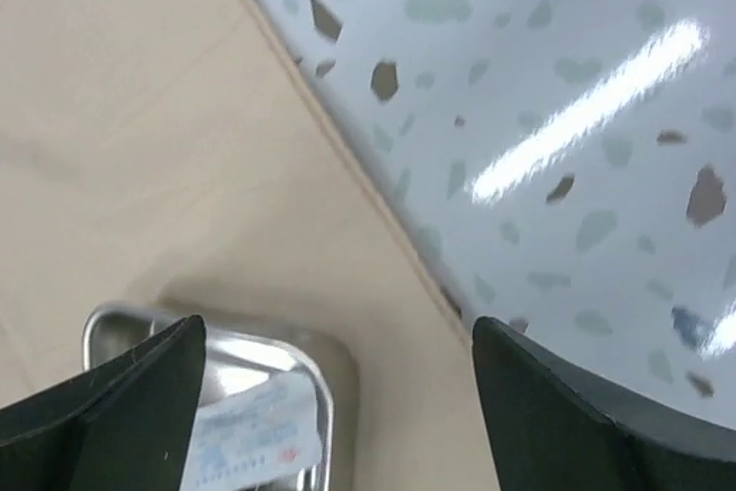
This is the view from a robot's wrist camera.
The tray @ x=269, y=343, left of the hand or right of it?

left

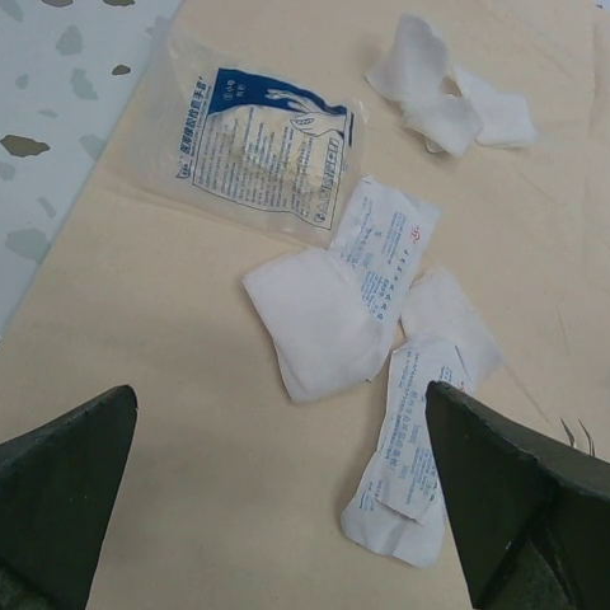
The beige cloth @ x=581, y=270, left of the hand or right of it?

right

